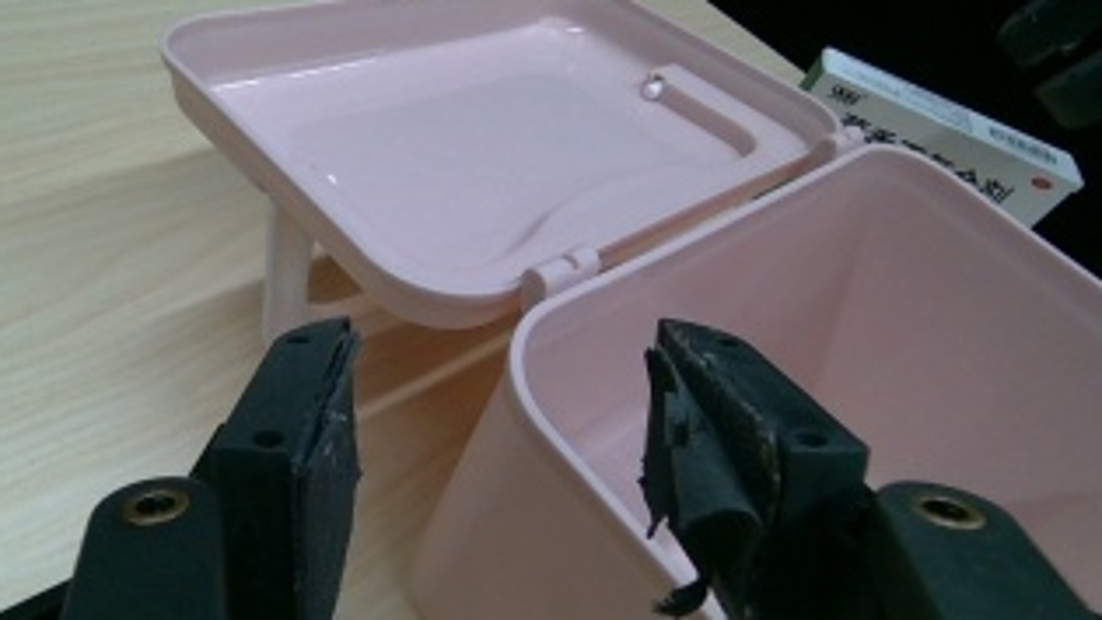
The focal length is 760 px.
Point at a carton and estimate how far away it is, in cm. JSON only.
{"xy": [946, 131], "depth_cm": 38.7}
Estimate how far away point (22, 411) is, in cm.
26.4
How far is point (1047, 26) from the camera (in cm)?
32.2
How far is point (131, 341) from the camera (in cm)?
29.2
